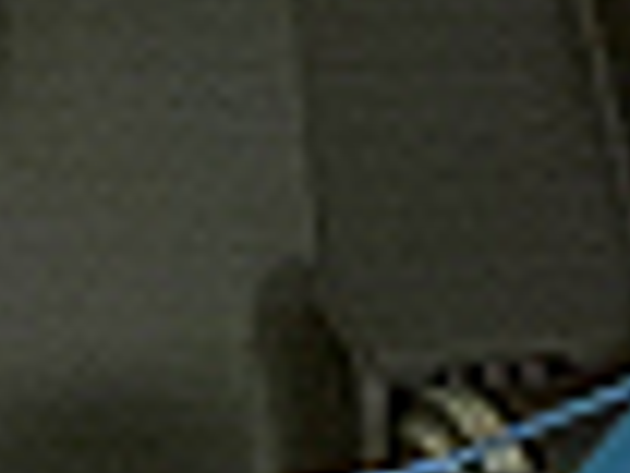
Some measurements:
**Question:** i need the depth for the spot at 236,212
I need it in centimetres.
**Answer:** 44.8 centimetres

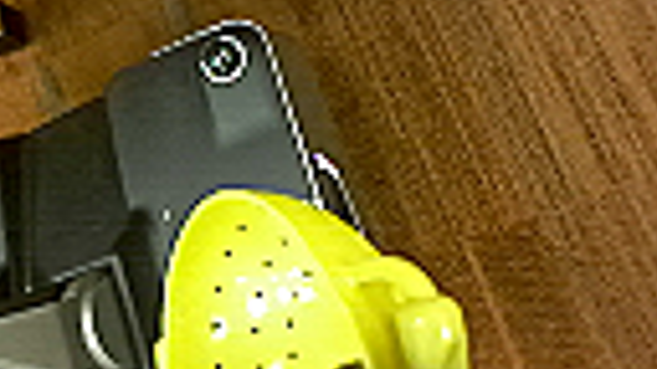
**Question:** i need the depth for the yellow-green bowl at 274,310
I need it in centimetres.
**Answer:** 19.8 centimetres

